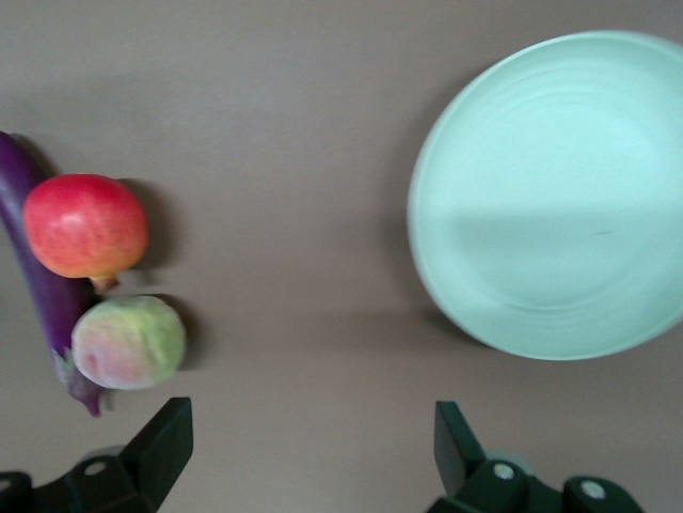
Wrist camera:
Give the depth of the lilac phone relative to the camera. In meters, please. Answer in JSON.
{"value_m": null}
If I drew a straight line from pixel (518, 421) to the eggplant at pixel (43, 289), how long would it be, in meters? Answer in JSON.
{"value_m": 0.405}
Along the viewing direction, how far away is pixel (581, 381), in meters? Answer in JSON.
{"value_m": 0.340}
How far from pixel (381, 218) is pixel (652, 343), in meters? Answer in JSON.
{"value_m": 0.240}
